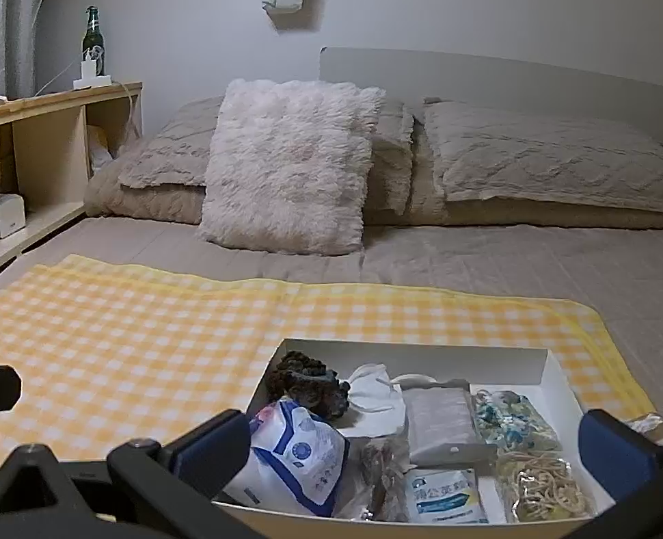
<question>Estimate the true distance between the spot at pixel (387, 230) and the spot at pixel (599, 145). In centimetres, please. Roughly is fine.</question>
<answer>Approximately 60 cm.</answer>
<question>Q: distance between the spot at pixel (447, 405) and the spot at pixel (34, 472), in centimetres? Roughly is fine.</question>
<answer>Approximately 46 cm.</answer>
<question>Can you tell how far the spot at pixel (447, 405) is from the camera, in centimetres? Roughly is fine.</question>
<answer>Approximately 50 cm.</answer>
